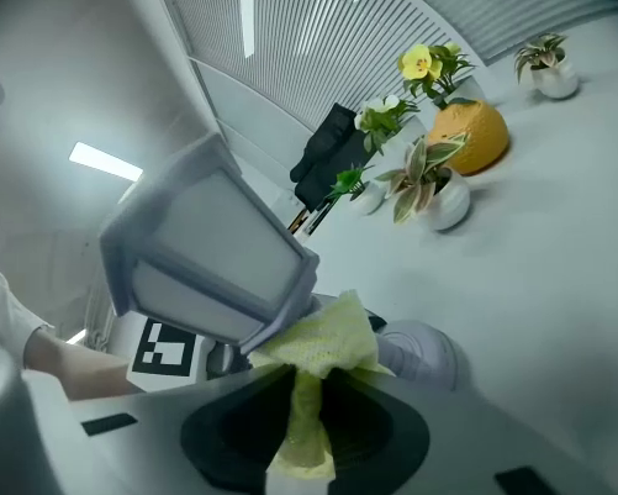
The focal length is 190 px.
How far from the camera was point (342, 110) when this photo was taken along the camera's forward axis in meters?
0.826

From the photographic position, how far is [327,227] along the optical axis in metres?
0.560

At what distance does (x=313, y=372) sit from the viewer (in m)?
0.087

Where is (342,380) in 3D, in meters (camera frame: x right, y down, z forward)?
(0.017, 0.064, 0.076)

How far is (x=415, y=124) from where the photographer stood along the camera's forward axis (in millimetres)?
291

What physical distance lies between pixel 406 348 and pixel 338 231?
36.5 cm

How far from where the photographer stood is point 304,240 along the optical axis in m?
1.240

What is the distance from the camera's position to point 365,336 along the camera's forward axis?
3.60 inches

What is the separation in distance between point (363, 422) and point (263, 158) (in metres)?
3.003

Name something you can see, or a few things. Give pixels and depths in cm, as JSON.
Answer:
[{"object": "cloth", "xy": [312, 352], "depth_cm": 8.9}]

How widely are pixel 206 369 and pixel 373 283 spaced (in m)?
0.192

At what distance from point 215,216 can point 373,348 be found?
0.322 ft

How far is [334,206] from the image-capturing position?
676 mm

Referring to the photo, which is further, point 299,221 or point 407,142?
point 299,221

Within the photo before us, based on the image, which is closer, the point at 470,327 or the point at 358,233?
the point at 470,327

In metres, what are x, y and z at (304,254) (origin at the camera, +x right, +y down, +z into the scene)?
(-0.002, 0.003, 0.070)

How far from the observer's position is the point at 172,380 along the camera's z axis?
89mm

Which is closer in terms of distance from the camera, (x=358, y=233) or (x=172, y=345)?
(x=172, y=345)
